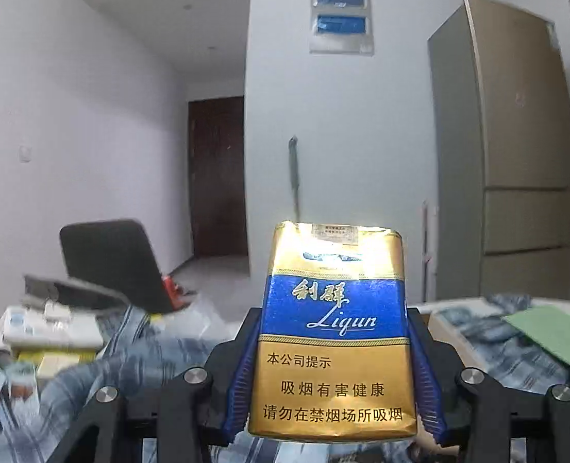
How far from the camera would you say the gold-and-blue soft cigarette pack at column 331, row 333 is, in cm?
9.9 cm

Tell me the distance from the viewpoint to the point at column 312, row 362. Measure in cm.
9.3 cm

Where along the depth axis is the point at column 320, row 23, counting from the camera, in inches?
53.6 in

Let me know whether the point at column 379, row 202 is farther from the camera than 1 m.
yes

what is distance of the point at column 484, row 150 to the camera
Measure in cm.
95.8 cm

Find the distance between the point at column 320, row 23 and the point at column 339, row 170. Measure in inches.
30.9 in

